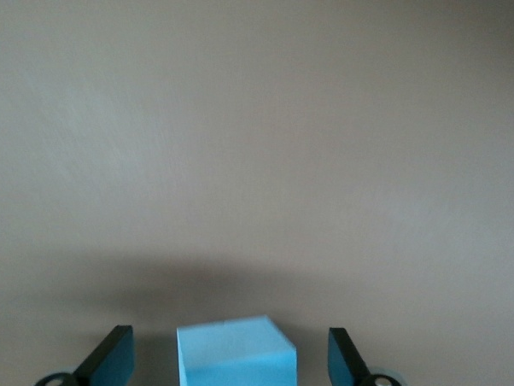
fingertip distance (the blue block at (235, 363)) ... 1.4 cm
